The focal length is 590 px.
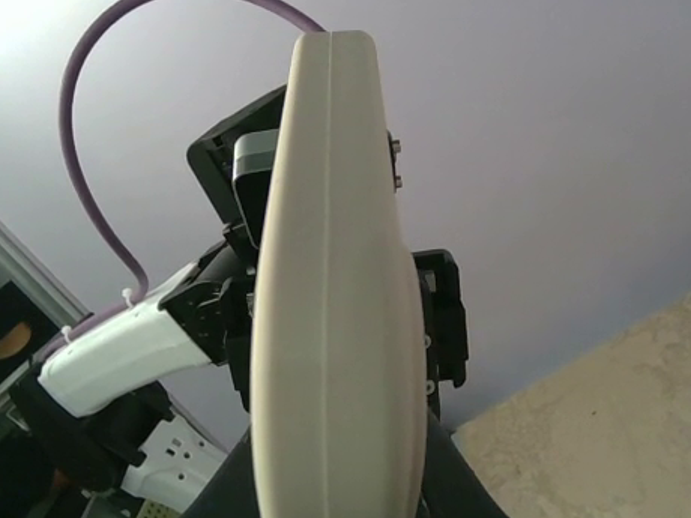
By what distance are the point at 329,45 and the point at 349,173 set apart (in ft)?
0.10

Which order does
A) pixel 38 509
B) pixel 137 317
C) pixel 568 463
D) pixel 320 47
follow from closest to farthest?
1. pixel 320 47
2. pixel 137 317
3. pixel 568 463
4. pixel 38 509

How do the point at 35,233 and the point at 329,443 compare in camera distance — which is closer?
the point at 329,443

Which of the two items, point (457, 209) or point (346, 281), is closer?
point (346, 281)

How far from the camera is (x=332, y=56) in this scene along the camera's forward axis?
3.41 inches

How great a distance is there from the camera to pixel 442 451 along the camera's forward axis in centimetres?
7.2

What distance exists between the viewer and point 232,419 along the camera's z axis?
89.0 cm

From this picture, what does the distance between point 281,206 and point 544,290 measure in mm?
754

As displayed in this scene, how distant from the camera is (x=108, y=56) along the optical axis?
68.0 centimetres

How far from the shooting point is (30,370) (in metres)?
0.48

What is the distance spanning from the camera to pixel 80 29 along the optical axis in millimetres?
668

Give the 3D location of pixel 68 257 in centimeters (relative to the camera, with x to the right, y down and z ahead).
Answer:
(-37.8, -0.2, 79.8)

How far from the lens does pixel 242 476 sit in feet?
0.21

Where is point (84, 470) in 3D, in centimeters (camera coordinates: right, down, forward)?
(-21.8, 17.7, 50.1)

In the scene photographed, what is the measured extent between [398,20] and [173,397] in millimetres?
614

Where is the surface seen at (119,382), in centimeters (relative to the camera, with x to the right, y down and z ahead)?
(-16.9, 9.2, 44.5)

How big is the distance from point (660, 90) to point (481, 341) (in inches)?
15.03

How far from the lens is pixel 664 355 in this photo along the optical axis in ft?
2.18

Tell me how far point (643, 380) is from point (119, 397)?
543mm

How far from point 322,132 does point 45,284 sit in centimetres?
84.1

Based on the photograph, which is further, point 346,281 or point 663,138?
point 663,138

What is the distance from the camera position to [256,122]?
295 millimetres

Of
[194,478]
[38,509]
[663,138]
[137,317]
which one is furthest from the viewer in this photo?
[38,509]
